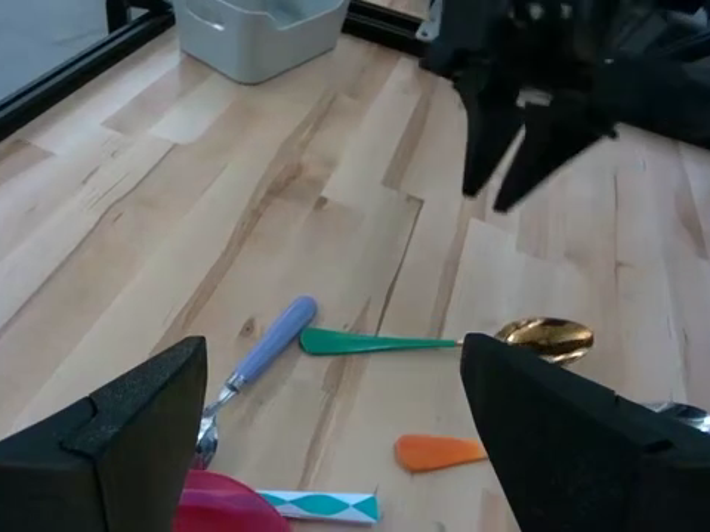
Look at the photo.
Question: With 8 cm more along my pointing direction, would I still be short of the blue-handled spoon at (265,343)?
a) No
b) Yes
Answer: b)

Question: Distance of the striped stick at (318,507) from the lens?
a) 38.6 cm
b) 16.5 cm
c) 25.2 cm
Answer: c)

Question: Does the ray from the fingers go within 5 cm of the blue-handled spoon at (265,343)?
a) No
b) Yes
Answer: a)

Question: How far do you have to raise or lower the gripper, in its own frame, to point straight at the striped stick at (318,507)?
a) up: 14.9 cm
b) down: 14.9 cm
Answer: b)

